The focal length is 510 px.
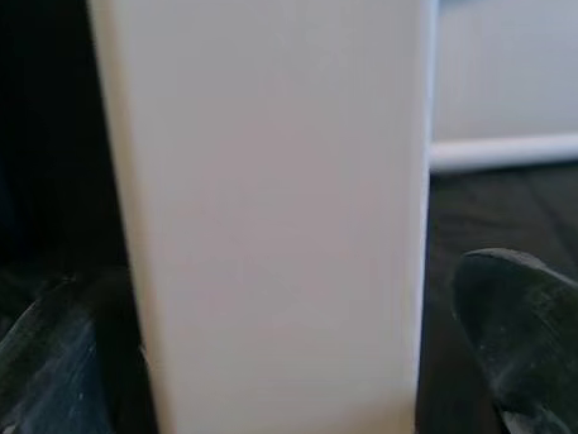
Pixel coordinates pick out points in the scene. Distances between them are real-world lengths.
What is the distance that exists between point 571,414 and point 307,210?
0.142ft

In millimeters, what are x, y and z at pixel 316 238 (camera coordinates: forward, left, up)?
(67, -4, -3)

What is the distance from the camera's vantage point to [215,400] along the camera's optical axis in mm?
70

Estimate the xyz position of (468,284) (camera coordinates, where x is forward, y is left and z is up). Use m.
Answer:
(0.092, -0.032, -0.012)

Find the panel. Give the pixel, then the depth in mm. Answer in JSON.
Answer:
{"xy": [271, 190], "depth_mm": 65}

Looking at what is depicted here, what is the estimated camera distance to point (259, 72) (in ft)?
0.203

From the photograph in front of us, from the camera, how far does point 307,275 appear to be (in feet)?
0.223

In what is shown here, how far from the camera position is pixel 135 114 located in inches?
2.39

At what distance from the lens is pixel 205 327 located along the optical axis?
6.8 cm

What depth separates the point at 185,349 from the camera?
0.223 ft

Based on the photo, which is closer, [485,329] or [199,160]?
[199,160]

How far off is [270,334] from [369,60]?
3.7 cm

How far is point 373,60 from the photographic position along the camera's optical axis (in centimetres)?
6.3

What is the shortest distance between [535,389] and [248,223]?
0.047 m

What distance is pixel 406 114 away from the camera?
64 millimetres

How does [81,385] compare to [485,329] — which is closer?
[81,385]

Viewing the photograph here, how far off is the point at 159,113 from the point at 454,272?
0.064 m
